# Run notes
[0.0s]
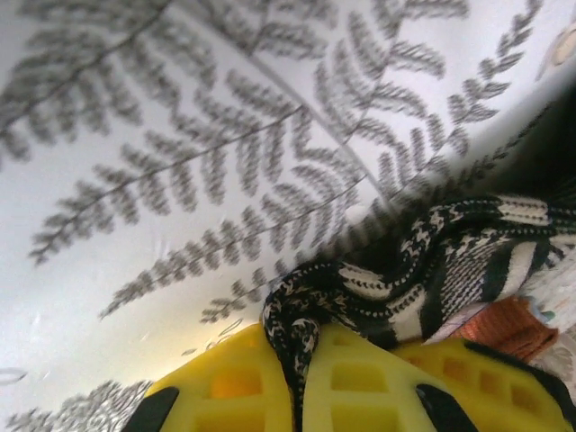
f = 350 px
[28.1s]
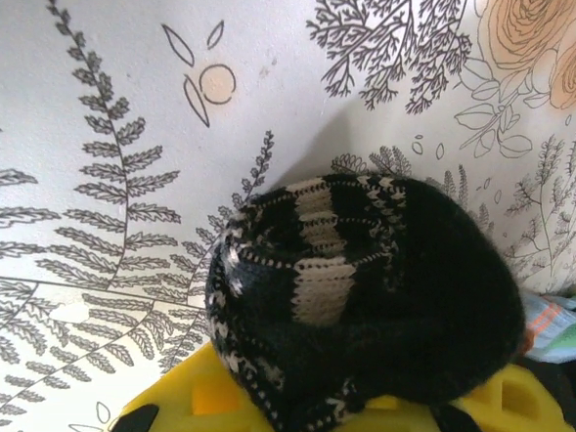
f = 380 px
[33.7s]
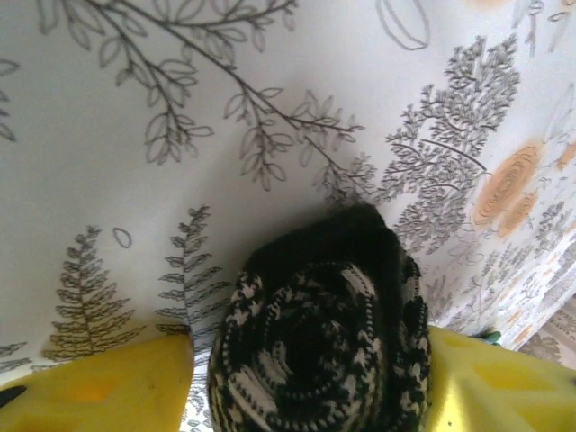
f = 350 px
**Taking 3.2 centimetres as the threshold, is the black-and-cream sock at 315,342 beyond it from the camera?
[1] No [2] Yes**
2

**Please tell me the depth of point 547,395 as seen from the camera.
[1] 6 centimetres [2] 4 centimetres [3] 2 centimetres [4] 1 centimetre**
1

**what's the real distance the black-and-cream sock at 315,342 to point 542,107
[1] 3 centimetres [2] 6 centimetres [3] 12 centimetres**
3

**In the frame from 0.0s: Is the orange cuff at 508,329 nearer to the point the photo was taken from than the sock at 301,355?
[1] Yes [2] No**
2

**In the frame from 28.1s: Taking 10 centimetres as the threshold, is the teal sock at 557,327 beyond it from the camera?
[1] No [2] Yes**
2

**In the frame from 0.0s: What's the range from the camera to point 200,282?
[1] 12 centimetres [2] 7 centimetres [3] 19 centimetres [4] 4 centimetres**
2

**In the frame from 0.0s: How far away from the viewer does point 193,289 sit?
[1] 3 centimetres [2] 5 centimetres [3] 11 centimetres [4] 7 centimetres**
4

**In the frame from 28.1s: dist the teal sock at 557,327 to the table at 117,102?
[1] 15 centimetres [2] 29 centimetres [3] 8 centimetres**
2

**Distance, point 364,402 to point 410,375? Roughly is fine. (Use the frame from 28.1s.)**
1 centimetre

